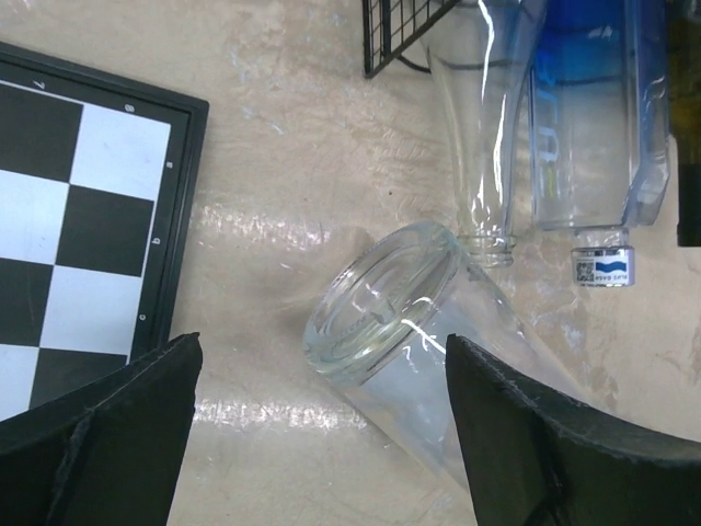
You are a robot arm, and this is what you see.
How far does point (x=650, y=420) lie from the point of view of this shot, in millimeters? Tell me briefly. The z-distance from the camera to point (x=650, y=420) is 378 mm.
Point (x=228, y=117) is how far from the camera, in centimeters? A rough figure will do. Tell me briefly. Measured from the camera, point (x=228, y=117) is 25 cm away.
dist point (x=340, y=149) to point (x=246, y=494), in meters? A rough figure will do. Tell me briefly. Measured point to point, point (x=340, y=149) and point (x=246, y=494) are 0.20 m apart.
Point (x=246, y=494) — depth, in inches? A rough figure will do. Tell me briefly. In camera coordinates, point (x=246, y=494) has a depth of 10 in.
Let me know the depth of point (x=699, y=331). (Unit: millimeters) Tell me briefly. In this image, the depth of point (x=699, y=331) is roughly 399 mm.
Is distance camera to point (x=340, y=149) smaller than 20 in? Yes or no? Yes
